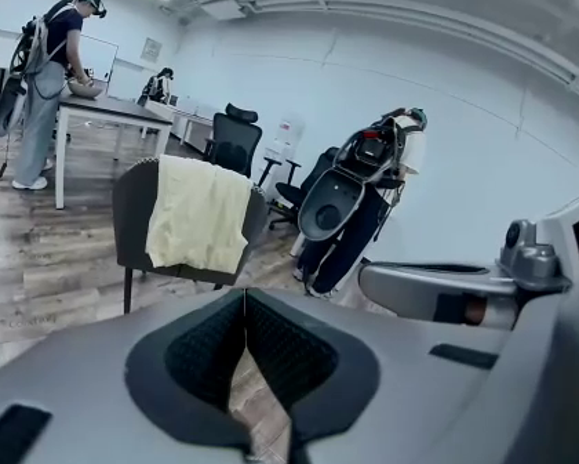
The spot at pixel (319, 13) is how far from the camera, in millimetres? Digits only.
2046
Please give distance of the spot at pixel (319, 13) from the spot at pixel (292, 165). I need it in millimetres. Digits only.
2428
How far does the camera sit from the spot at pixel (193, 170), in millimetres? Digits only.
349
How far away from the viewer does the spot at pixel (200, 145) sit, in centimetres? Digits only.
348.2
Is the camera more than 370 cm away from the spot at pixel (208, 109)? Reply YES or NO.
NO
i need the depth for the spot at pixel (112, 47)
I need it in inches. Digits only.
85.7
